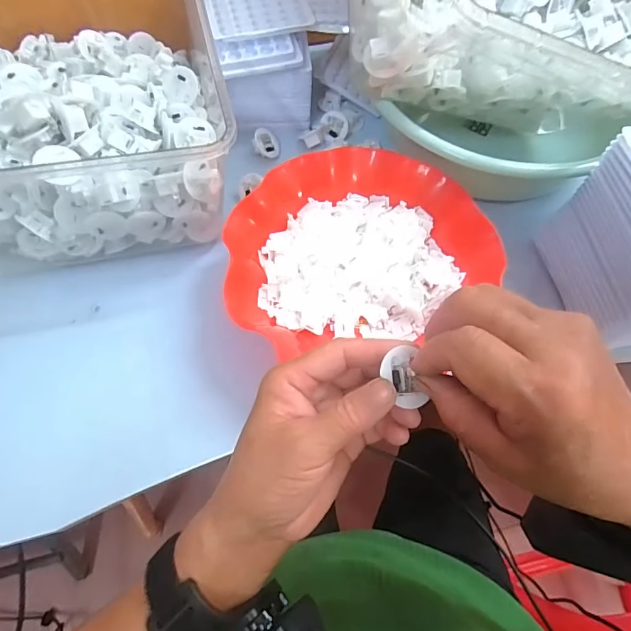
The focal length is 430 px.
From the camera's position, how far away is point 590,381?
165 mm

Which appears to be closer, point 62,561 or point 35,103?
point 35,103

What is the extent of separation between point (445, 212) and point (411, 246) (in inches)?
1.71

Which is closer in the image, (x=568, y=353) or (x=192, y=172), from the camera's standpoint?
(x=568, y=353)

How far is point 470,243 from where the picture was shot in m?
0.381

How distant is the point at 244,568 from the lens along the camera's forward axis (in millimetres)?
227

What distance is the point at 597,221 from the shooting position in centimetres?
35.3

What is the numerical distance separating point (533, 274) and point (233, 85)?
0.350 metres

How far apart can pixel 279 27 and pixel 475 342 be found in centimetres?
38.3

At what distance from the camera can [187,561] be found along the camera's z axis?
0.732 feet

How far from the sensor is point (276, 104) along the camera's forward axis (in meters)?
0.458

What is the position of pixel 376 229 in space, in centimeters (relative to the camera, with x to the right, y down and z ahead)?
(5.6, -8.0, 40.1)

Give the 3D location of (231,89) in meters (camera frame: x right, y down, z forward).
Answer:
(-0.083, -0.222, 0.425)

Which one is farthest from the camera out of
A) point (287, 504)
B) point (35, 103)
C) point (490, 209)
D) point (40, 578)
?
point (40, 578)

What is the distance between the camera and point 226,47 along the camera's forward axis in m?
0.411

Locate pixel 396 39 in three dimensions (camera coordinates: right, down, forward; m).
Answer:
(0.060, -0.204, 0.321)

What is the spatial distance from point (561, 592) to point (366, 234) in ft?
3.103

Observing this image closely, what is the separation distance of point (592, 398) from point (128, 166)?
13.11 inches

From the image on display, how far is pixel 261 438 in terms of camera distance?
0.219m

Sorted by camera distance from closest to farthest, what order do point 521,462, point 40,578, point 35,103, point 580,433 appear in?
point 580,433 → point 521,462 → point 35,103 → point 40,578

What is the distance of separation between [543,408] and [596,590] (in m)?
1.024

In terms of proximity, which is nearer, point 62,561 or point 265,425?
point 265,425

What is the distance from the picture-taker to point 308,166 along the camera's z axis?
0.397 metres
